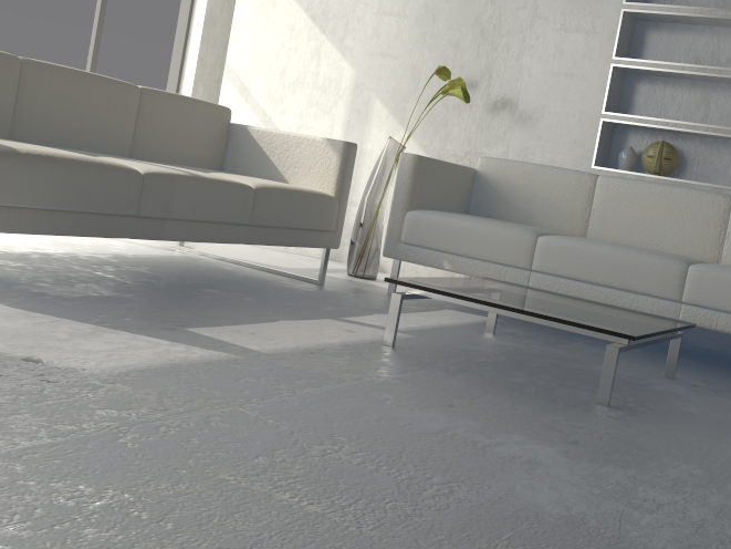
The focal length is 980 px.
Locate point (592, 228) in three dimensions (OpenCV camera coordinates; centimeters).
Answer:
(98, -20, 424)

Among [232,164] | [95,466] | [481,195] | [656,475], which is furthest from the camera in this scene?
[481,195]

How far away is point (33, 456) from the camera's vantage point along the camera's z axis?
1.38 meters

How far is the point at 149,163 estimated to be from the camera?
326cm

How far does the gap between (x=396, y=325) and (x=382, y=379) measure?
473 millimetres

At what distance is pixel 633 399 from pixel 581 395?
7.2 inches

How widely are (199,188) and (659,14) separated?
2.40 metres

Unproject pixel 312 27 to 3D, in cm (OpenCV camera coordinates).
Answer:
(-29, -133, 522)

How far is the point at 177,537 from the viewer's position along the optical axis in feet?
3.90

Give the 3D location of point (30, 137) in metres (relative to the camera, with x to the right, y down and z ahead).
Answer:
(-1.13, -0.46, 3.30)

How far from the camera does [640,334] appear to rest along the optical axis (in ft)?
8.27

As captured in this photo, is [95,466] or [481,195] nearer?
[95,466]

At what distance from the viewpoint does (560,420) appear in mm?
2236

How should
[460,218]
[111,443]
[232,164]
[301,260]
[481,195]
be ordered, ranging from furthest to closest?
[301,260]
[481,195]
[232,164]
[460,218]
[111,443]

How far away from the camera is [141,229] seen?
9.83 ft

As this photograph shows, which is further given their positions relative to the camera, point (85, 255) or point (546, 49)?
point (546, 49)

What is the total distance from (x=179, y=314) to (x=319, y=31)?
2876 millimetres

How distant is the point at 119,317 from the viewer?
8.26 feet

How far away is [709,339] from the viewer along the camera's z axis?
4.22 m

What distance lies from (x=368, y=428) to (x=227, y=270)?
2.15 meters

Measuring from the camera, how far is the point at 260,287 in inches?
141

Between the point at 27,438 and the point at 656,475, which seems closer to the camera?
the point at 27,438

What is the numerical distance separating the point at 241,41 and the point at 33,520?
4.59 metres
